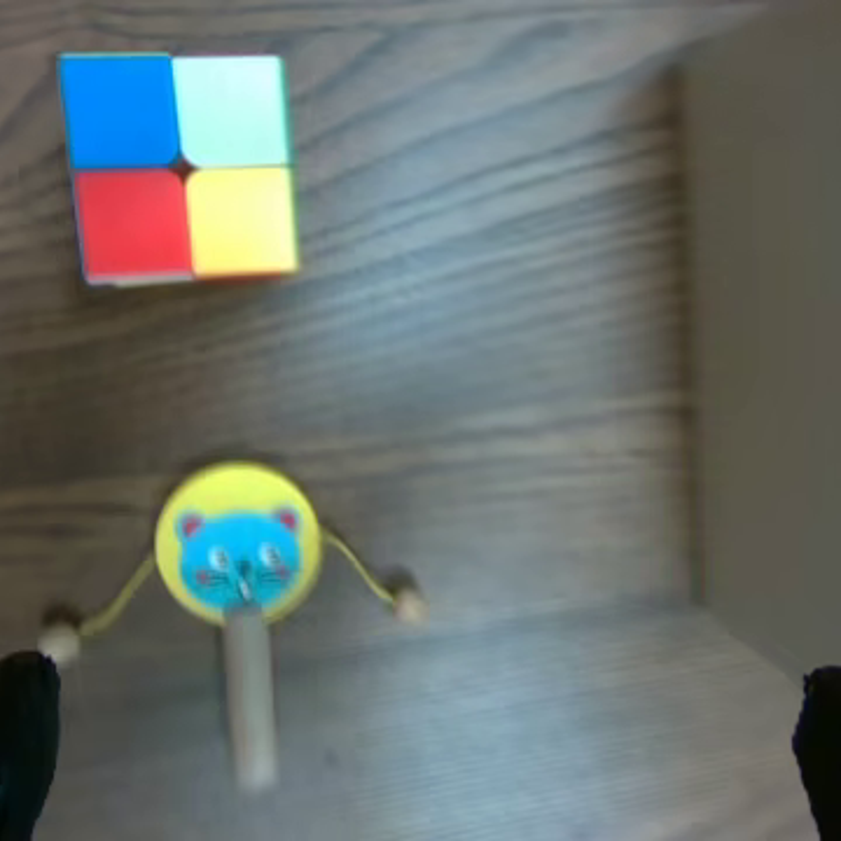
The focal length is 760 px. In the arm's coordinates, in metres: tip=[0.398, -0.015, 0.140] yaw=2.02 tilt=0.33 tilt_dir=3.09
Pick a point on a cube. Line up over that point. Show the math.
Cube: pixel (178, 127)
Where the gripper would land: (351, 448)
Offset right in the picture ≈ -0.042 m
Offset up in the picture ≈ 0.086 m
Picture right, in the arm's axes = (cos(yaw), sin(yaw)) = (cos(2.02), sin(2.02)) = (-0.434, 0.901)
Picture up, in the arm's axes = (-sin(yaw), cos(yaw)) = (-0.901, -0.434)
Move = offset right · picture right + offset up · picture up = -0.042 · (-0.434, 0.901) + 0.086 · (-0.901, -0.434) = (-0.059, -0.075) m
Goal = tip + move = (0.398, -0.015) + (-0.059, -0.075) = (0.339, -0.090) m
Distance to move = √((-0.059)² + (-0.075)²) = 0.095 m
Already lined up (within 0.02 m)? 0.095 ≥ 0.02, so no
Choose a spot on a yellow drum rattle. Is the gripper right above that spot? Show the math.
Yellow drum rattle: pixel (239, 536)
Where the gripper would land: (351, 448)
Offset right in the picture ≈ -0.035 m
Offset up in the picture ≈ -0.024 m
Picture right, in the arm's axes = (cos(yaw), sin(yaw)) = (cos(2.02), sin(2.02)) = (-0.434, 0.901)
Picture up, in the arm's axes = (-sin(yaw), cos(yaw)) = (-0.901, -0.434)
Move = offset right · picture right + offset up · picture up = -0.035 · (-0.434, 0.901) + (-0.024) · (-0.901, -0.434) = (0.037, -0.021) m
Goal = tip + move = (0.398, -0.015) + (0.037, -0.021) = (0.435, -0.036) m
Distance to move = √(0.037² + (-0.021)²) = 0.043 m
Lined up (within 0.02 m)? 0.043 ≥ 0.02, so no
